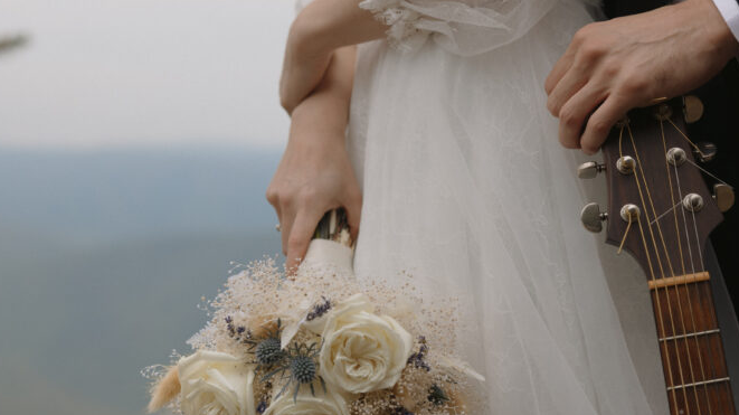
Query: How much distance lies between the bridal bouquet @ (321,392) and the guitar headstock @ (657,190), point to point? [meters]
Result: The real-world distance between the bridal bouquet @ (321,392) and the guitar headstock @ (657,190) is approximately 0.276 meters.
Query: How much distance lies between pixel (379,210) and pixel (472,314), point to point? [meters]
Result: The real-world distance between pixel (379,210) and pixel (472,314) is approximately 0.118 meters.
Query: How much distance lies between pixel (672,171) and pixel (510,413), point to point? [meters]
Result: The real-world distance between pixel (672,171) and pixel (510,413) is approximately 0.206 meters.
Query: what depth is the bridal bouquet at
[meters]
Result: From the lens, the bridal bouquet is about 0.751 meters away.
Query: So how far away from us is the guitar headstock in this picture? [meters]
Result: The depth of the guitar headstock is 0.802 meters.
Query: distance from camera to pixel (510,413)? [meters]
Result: Pixel (510,413) is at a depth of 0.802 meters.
